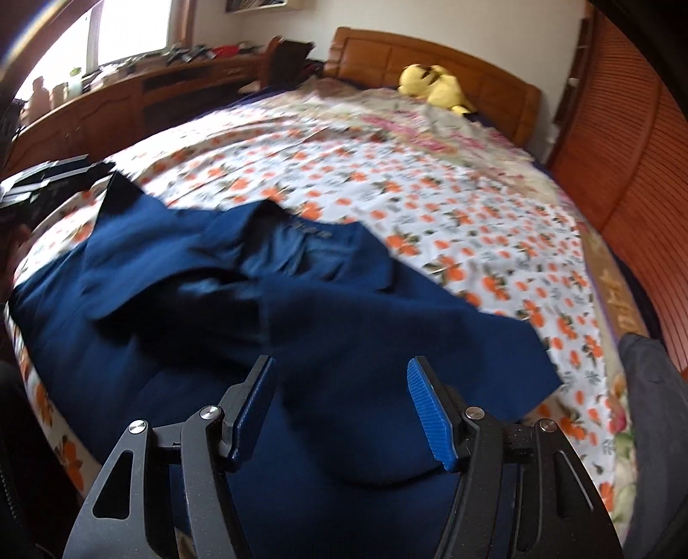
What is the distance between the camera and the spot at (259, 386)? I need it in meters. The spot at (259, 386) sits about 0.084 m away.
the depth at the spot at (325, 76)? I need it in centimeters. I'd estimate 130.2 cm.
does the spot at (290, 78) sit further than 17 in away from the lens Yes
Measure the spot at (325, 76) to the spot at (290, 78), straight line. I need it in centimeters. Best guess: 48.0 cm.
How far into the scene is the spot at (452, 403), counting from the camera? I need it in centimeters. 7.5 cm, roughly.
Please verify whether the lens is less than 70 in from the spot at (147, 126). Yes
